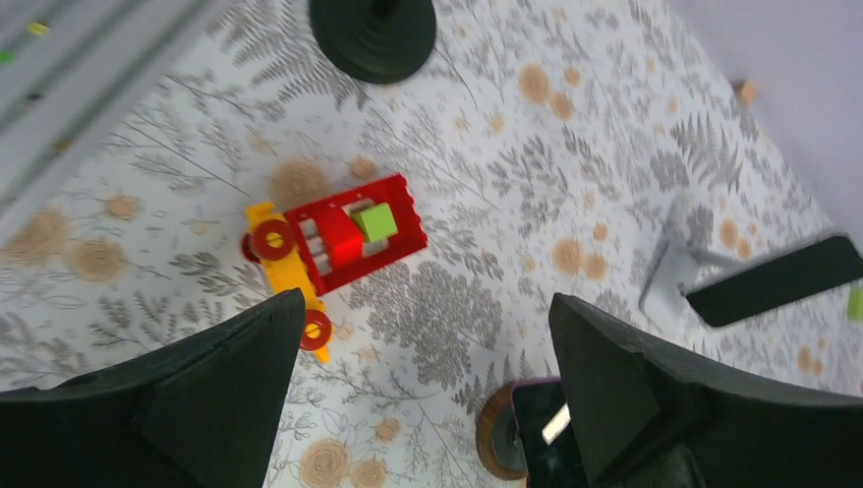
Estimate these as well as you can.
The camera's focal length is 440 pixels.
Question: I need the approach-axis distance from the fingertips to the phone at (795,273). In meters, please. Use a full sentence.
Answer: Depth-wise, along the approach, the phone at (795,273) lies in front of the fingers by 0.169 meters.

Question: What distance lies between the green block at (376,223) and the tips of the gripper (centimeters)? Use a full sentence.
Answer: Measured from the fingertips, the green block at (376,223) is 19.8 centimeters away.

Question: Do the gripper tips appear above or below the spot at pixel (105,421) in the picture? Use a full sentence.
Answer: The gripper tips appear above the spot at pixel (105,421) in the picture.

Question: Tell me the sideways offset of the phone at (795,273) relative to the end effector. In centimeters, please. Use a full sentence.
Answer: In the left-right direction, the phone at (795,273) is displaced from the claw by 35.2 centimeters right.

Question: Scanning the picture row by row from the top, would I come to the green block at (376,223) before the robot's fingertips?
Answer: Yes.

